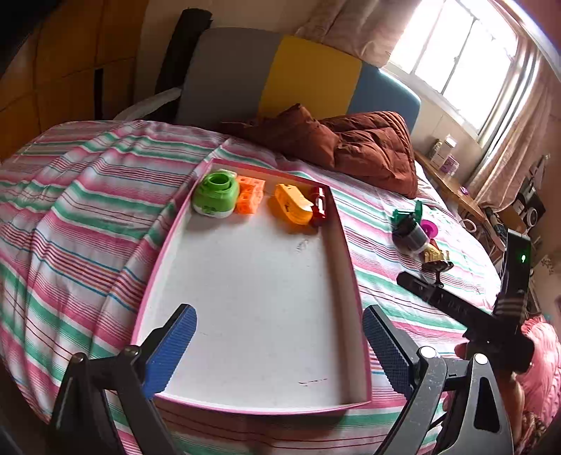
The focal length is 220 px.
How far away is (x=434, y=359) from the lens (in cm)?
5.7

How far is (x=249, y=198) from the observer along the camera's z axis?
10.11 inches

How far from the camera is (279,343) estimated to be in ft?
0.58

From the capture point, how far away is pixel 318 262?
25.3cm

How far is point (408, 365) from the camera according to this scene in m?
0.06

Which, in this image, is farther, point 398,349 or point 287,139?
point 287,139

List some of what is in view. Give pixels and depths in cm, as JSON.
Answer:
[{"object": "pink tray", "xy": [351, 280], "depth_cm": 21.9}, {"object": "headboard", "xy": [309, 74], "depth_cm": 70.1}]

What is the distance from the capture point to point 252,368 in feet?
0.52

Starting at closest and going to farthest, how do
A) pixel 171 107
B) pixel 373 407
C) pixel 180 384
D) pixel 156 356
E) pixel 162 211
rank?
pixel 156 356 < pixel 180 384 < pixel 373 407 < pixel 162 211 < pixel 171 107

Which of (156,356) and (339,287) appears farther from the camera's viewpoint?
(339,287)

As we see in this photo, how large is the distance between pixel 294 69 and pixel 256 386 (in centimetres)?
102.3

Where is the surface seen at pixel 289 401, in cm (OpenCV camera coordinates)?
(0.9, 13.1, 14.4)

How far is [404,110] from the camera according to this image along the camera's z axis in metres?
0.77

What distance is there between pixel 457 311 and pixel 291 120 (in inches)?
15.79

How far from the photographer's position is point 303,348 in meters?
0.18

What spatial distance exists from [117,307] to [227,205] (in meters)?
0.16

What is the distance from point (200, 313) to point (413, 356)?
0.547 ft

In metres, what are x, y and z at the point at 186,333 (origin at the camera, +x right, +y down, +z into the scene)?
(-0.045, 0.044, 0.093)
